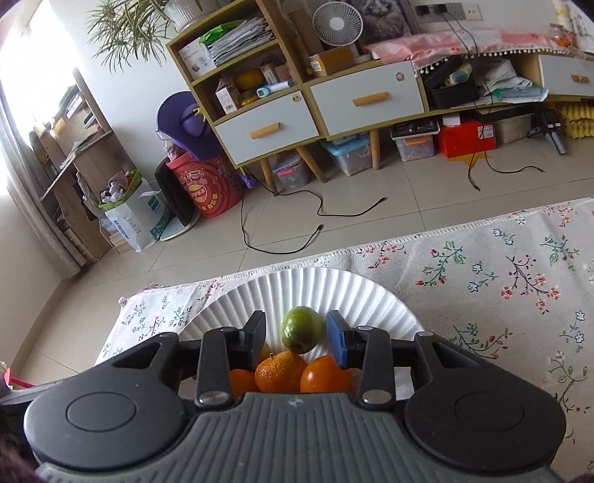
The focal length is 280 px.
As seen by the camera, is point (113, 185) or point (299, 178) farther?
point (113, 185)

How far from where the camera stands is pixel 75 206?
1545 mm

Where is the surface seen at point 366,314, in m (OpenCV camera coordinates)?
(0.045, 0.039, 0.165)

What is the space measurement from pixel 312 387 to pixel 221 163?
1.22 metres

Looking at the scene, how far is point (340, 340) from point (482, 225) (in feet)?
0.65

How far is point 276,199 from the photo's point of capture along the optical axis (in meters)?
1.14

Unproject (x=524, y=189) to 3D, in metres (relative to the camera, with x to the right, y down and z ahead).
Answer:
(0.704, -0.192, 0.611)

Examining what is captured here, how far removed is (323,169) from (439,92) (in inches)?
21.92

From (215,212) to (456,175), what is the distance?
40.74 inches

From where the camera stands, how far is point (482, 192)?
68.6 centimetres

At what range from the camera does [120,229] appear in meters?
1.32

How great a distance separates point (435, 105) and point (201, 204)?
3.559 ft

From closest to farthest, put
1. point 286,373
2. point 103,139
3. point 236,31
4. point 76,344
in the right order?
point 286,373 → point 236,31 → point 76,344 → point 103,139

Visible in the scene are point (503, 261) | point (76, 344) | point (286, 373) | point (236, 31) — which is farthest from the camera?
point (76, 344)

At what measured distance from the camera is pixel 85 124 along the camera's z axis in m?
1.26

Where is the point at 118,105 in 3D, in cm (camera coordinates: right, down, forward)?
(-96.8, -80.7, 113.3)

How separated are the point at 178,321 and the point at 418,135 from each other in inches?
36.21

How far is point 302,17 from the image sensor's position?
28.40 inches

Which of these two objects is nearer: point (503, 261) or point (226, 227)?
point (503, 261)

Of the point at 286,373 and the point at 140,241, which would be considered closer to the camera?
the point at 286,373

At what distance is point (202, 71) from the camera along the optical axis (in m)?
0.82

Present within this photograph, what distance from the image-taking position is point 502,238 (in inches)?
7.53

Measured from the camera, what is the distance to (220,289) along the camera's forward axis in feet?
0.99
